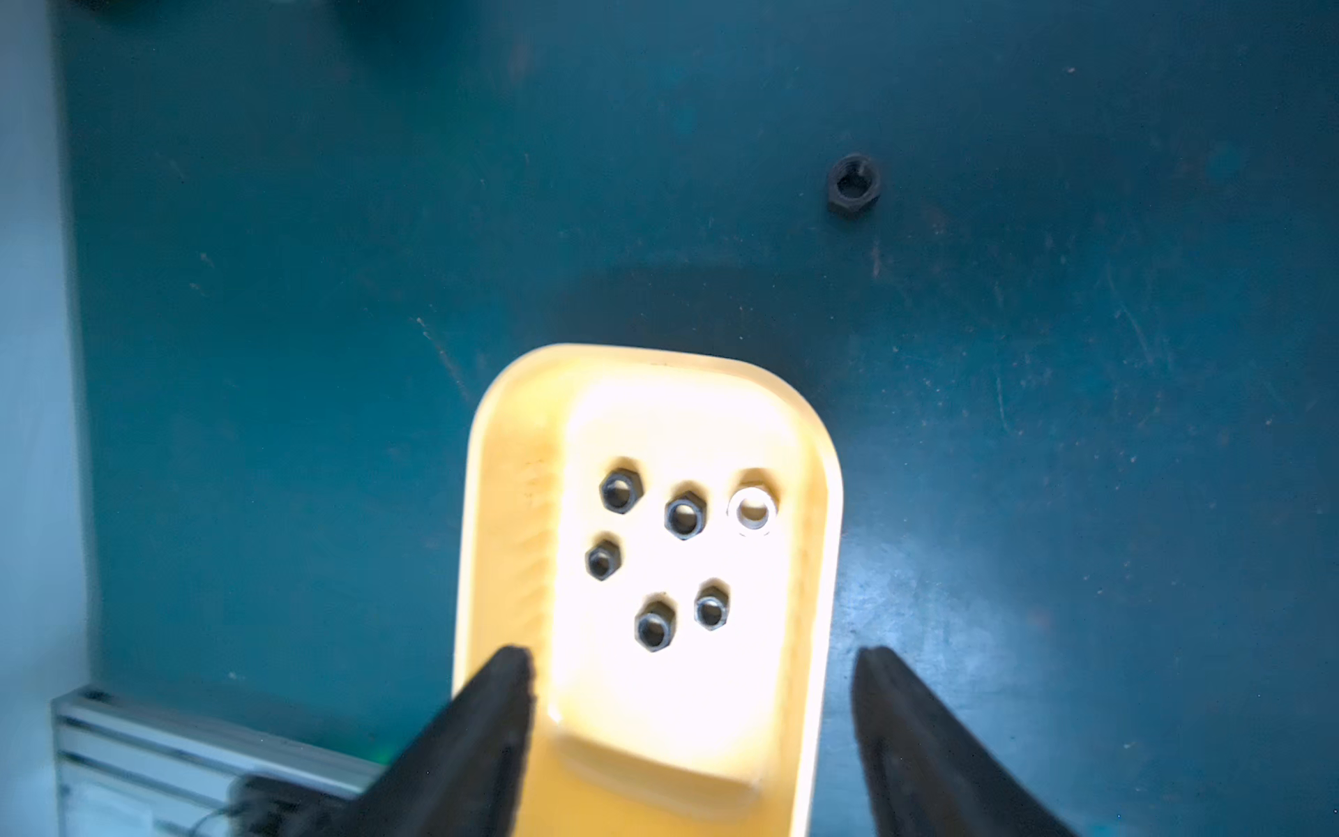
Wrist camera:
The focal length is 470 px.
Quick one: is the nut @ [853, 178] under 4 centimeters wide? yep
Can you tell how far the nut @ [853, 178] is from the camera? about 22.8 centimeters
